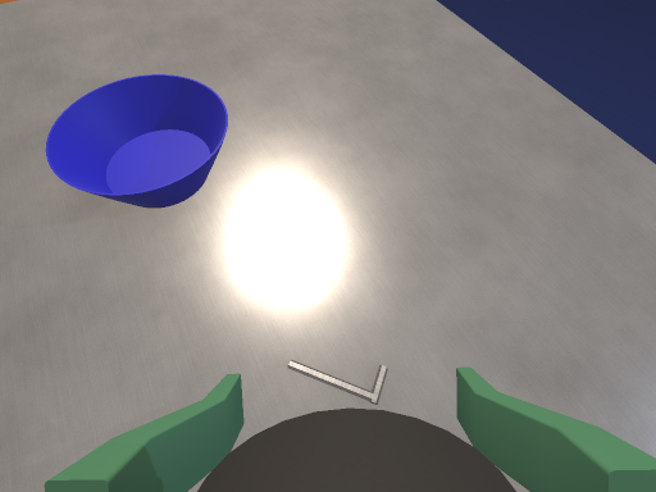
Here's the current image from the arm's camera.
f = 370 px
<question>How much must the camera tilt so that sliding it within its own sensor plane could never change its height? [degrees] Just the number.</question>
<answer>32</answer>
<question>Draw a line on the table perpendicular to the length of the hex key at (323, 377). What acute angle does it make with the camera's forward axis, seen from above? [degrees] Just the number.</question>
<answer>21</answer>
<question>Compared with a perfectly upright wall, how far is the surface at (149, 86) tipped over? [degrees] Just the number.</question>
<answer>27</answer>
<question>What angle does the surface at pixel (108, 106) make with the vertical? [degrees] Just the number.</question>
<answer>28</answer>
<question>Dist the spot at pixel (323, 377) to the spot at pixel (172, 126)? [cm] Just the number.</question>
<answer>20.2</answer>
